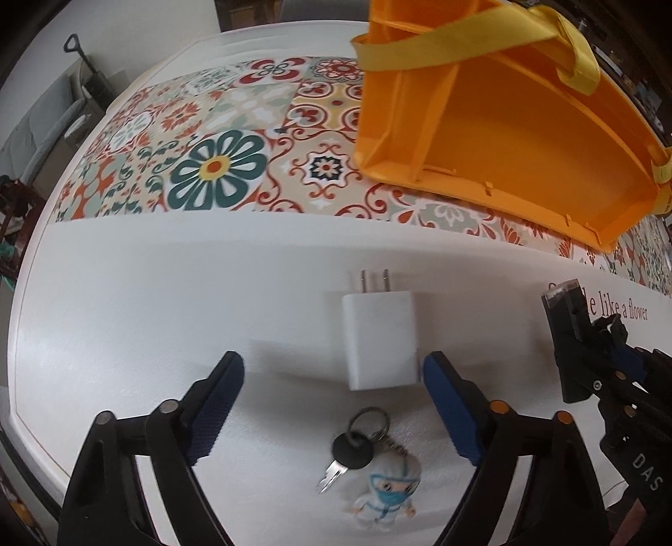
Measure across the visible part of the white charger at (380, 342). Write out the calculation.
True size ≈ 4.6 cm
Edge pixels: (377, 291), (384, 387)
Apparent size = √((384 - 377)² + (387 - 291)²) = 96 px
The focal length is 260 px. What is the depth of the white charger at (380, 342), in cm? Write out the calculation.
Distance from the camera = focal length × true size / apparent size = 260 × 4.6 / 96 = 12.5 cm
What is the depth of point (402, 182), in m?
0.155
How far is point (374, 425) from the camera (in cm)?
12.4
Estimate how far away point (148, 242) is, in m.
0.158
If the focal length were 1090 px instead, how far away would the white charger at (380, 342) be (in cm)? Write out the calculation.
Distance from the camera = focal length × true size / apparent size = 1090 × 4.6 / 96 = 52.2 cm
